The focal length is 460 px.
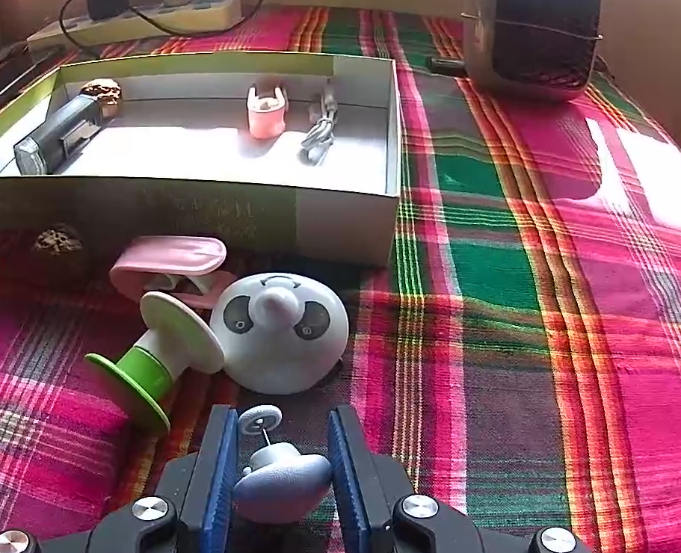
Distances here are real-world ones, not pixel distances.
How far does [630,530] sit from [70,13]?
769mm

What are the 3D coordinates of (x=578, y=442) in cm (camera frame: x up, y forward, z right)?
(-5.5, 13.8, 8.5)

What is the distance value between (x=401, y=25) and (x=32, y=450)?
1.696ft

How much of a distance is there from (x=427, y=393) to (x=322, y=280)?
61mm

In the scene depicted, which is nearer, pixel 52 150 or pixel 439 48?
pixel 52 150

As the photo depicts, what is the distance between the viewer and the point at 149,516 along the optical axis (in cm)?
6.8

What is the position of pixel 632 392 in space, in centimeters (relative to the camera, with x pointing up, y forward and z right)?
(-4.3, 15.2, 11.7)

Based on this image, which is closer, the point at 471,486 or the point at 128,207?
the point at 471,486

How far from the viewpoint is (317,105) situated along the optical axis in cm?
26.8

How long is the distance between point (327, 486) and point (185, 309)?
64mm

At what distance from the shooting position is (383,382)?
0.495 feet

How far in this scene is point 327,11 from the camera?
49.5 cm

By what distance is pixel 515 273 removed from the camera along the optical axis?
19.1 centimetres

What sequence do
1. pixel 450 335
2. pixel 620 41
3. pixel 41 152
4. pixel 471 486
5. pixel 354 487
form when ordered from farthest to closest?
1. pixel 620 41
2. pixel 41 152
3. pixel 450 335
4. pixel 471 486
5. pixel 354 487

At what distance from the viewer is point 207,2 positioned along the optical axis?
0.432 metres

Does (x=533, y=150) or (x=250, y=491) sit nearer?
(x=250, y=491)

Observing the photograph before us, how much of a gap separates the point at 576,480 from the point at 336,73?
10.02 inches

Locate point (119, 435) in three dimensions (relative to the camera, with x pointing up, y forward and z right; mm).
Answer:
(-51, 129, -70)

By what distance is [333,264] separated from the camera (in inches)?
7.34

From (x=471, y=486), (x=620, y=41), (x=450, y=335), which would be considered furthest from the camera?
(x=620, y=41)

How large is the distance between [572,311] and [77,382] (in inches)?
7.80

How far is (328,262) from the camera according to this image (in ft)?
0.613

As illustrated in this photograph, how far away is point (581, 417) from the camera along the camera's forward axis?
0.144 m
